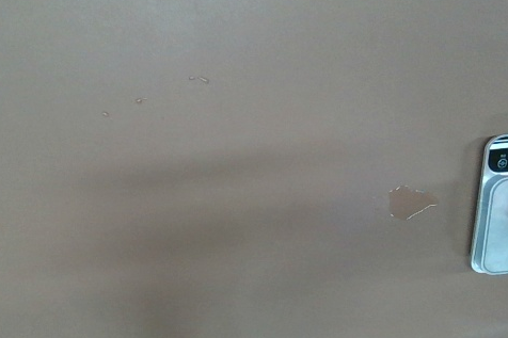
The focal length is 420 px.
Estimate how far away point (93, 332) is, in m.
0.64
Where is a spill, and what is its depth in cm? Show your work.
Location: (407, 200)
Endpoints: (390, 202), (438, 202)
Size in the image = 438 − 390 = 48 px
Actual size ≈ 6.9 cm
Distance = focal length × actual size ÷ size in the image = 420 × 6.9 ÷ 48 = 60.4 cm
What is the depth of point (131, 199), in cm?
56.9
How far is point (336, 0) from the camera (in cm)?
48.8
